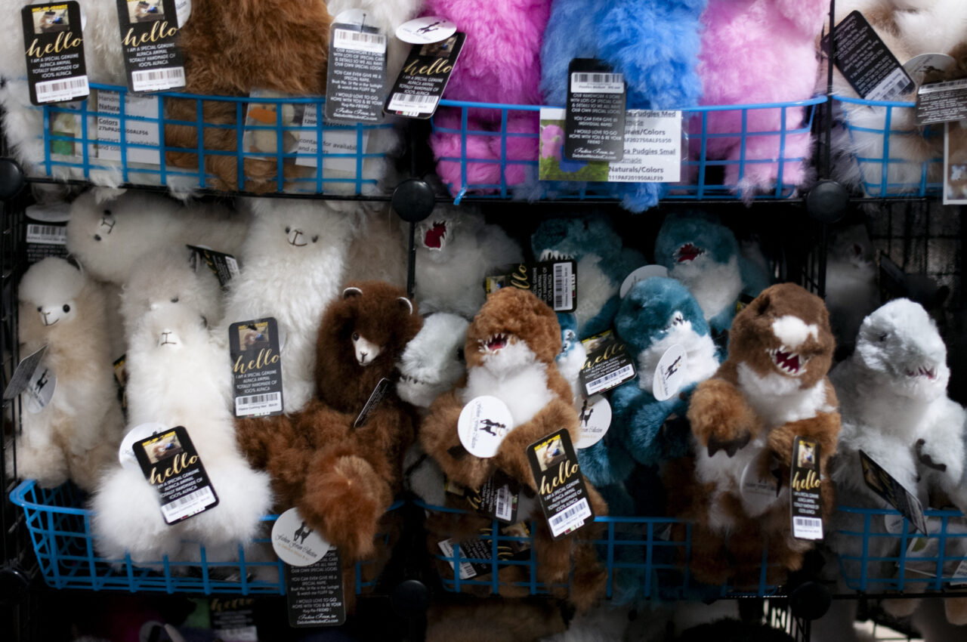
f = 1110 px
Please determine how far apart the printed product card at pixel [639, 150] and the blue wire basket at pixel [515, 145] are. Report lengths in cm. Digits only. 11.6
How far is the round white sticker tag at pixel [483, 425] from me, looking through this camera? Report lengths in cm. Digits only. 100.4
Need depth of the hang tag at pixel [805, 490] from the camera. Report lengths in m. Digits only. 0.981
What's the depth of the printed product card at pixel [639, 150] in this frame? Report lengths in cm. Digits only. 100.8
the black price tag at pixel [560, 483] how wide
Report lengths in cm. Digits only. 4.2
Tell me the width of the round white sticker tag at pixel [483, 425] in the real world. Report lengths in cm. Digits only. 5.6
